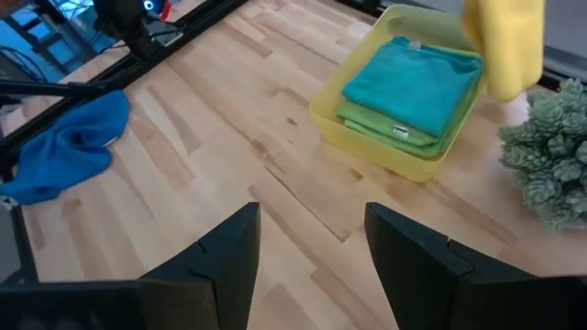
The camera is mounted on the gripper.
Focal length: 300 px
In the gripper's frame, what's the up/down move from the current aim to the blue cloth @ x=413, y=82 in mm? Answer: Up 14 mm.
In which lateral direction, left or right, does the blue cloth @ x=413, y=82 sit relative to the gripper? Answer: Right.
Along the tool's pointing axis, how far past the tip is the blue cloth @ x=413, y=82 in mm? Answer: 361 mm.
